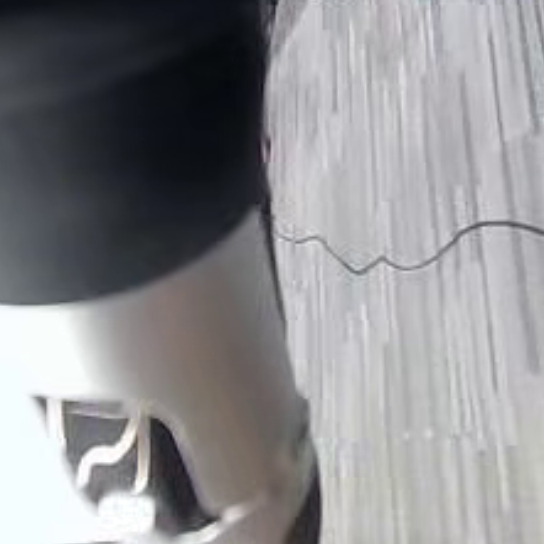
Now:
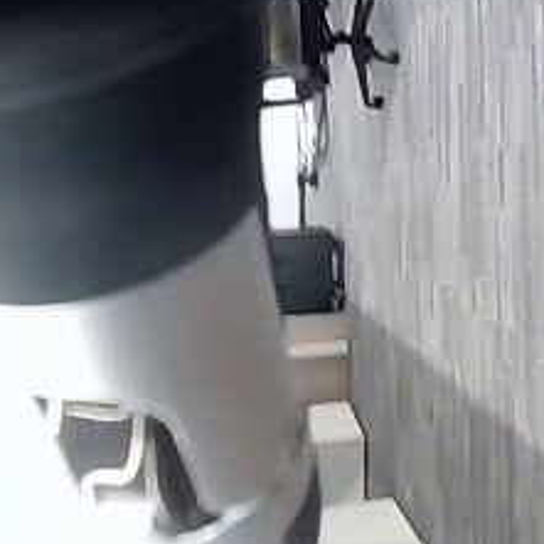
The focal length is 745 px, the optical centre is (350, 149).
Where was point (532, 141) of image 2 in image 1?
[363, 442]
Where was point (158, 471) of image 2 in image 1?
on the gripper
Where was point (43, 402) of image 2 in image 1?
on the gripper
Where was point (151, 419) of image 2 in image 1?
on the gripper
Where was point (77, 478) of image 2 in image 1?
on the gripper
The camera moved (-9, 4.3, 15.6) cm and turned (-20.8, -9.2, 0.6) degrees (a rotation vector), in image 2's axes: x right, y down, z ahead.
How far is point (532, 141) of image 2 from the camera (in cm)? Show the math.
Same point in image 1: (363, 442)
Lens distortion: small
With the camera's turn undone = (363, 442) rotated by (20.8, 9.2, -0.6) degrees = (482, 159)
Parallax in x = 482 - 532 = -50 px
Pixels from centre = 482 - 350 = 132 px
Depth = (focal length * move right - pixels from centre * move ahead) / parallax = (745 * (-9) - 132 * 15.6) / (-50) = (-6705 - 2059.2) / (-50) = -8764.2 / (-50) = 175.3 cm
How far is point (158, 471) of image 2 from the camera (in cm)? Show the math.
Same point in image 1: it moves with the camera, so can't triangulate
Depth by eye ~ 7.7 cm
